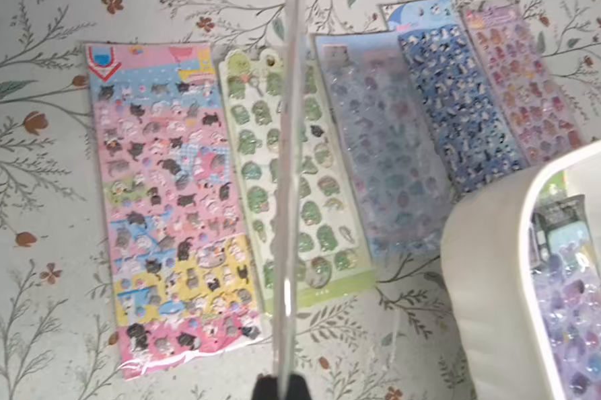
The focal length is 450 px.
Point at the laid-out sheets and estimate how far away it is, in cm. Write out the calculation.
Location: (171, 202)
Endpoints: (154, 44), (194, 357)
Size in pixels = √((194 - 154)² + (357 - 44)²) = 316 px
Physical size ≈ 21.8 cm
Distance from the camera = focal length · physical size / size in pixels = 450 · 21.8 / 316 = 31.0 cm
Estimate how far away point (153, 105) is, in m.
0.343
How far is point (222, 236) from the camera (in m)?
0.332
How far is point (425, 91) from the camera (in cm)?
44.4
